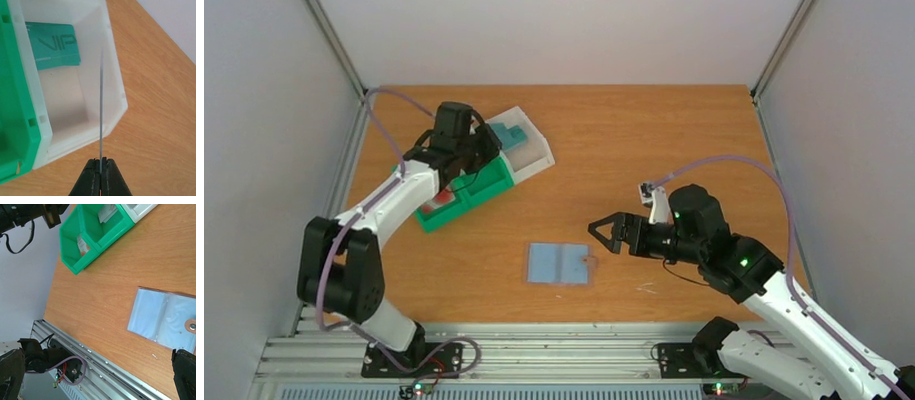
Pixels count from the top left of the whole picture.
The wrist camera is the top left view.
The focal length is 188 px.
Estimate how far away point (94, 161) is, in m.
0.089
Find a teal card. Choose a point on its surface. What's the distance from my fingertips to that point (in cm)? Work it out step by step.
Where the fingertips would meet: at (100, 169), depth: about 9.5 cm
Teal card: at (53, 46), depth: about 24.7 cm
Forward = object depth - fingertip depth = 24.7 - 9.5 = 15.2 cm
Right of the fingertips: about -6.2 cm
Down from the fingertips: about -10.9 cm
Straight-line distance = sqrt(forward^2 + right^2 + down^2) = sqrt(15.2^2 + (-6.2)^2 + (-10.9)^2) = 19.7 cm
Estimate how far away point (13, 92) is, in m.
0.167
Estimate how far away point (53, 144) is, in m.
0.210
